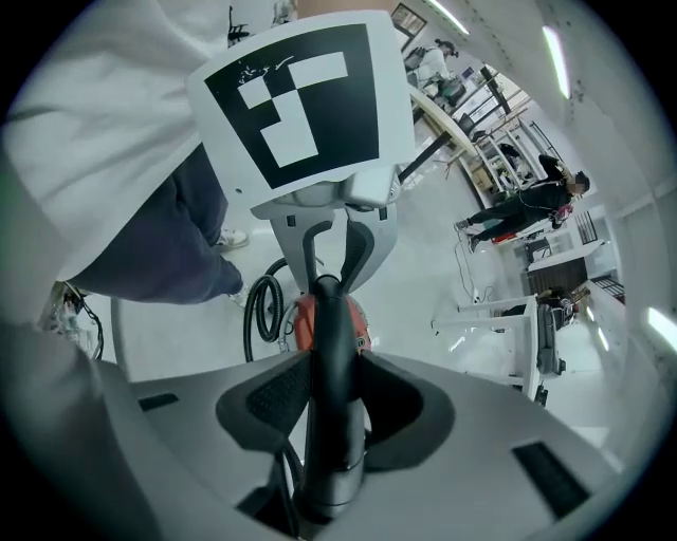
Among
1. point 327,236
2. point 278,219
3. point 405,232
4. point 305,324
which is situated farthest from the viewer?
point 405,232

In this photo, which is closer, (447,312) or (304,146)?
(304,146)

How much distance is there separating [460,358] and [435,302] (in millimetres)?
715

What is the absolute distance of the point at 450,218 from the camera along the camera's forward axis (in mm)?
1744

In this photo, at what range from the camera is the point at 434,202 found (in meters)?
1.672

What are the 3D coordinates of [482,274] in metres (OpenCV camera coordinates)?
(2.082, 0.006, 1.818)

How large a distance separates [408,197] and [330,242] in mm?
1084

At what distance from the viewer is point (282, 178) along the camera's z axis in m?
0.072

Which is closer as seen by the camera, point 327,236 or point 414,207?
point 327,236

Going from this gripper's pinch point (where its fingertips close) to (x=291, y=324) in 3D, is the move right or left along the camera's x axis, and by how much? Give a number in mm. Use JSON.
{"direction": "left", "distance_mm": 131}

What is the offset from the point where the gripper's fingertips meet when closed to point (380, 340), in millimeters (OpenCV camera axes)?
(289, 380, 864)

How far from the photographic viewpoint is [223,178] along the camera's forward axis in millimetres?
65

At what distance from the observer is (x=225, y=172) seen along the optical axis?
0.064 m

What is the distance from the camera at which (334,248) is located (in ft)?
3.295

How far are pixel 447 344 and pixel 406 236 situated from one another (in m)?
1.056

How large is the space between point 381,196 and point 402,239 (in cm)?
130.7

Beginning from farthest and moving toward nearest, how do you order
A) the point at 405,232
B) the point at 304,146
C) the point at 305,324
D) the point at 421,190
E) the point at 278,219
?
1. the point at 421,190
2. the point at 405,232
3. the point at 305,324
4. the point at 278,219
5. the point at 304,146

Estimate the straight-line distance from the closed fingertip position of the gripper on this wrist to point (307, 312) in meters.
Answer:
0.355

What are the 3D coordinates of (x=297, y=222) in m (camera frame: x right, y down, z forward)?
(-0.030, -0.040, 0.119)

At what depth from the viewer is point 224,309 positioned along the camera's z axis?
694mm

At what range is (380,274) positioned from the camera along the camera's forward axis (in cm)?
109.0

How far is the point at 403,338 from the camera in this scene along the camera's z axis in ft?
3.417

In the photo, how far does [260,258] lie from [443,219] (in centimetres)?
197.6

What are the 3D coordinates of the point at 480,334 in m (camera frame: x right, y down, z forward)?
(1.762, 0.743, 1.499)

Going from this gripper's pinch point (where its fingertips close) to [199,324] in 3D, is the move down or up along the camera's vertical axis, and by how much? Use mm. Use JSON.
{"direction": "down", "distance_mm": 198}

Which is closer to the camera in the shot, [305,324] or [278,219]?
[278,219]

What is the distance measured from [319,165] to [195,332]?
36.83 inches
